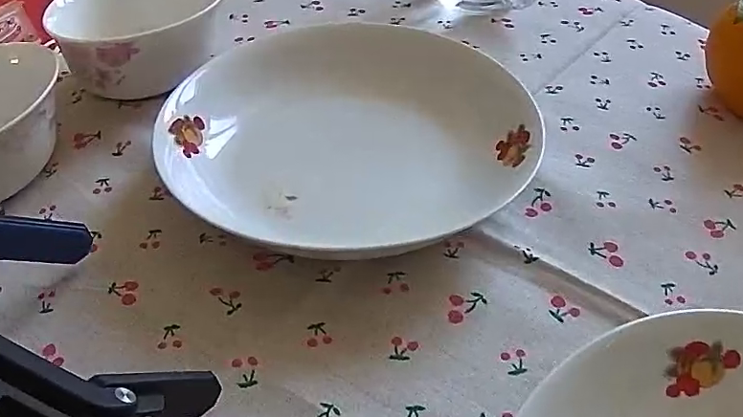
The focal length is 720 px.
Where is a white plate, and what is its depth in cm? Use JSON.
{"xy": [333, 138], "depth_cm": 36.1}
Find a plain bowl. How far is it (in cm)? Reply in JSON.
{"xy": [147, 47], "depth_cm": 33.9}
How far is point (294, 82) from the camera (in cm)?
37.3
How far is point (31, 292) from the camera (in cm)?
29.0
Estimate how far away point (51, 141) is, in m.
0.331
